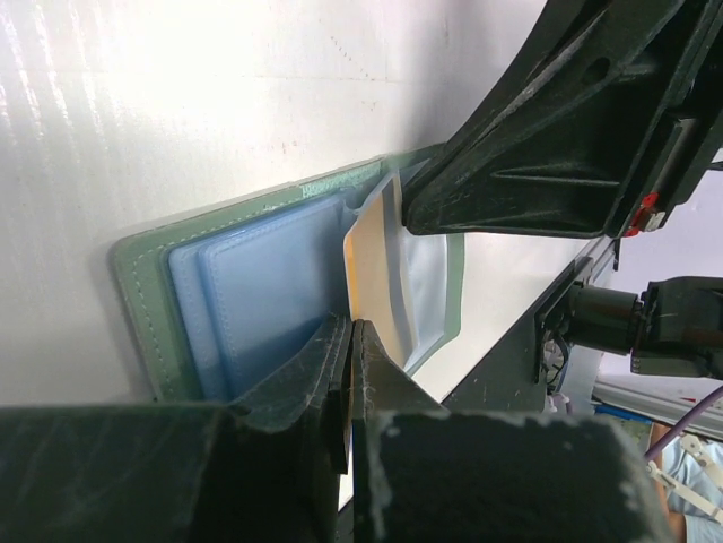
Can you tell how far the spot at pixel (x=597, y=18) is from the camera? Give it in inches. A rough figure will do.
5 in.
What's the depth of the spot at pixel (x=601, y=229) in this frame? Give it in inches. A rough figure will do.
7 in.
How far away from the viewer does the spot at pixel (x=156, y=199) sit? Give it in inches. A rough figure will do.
4 in.
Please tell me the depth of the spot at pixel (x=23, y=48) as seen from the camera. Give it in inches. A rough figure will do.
3 in.
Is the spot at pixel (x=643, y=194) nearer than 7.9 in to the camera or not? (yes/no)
Yes.
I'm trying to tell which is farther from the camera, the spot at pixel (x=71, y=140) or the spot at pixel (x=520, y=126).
The spot at pixel (x=520, y=126).
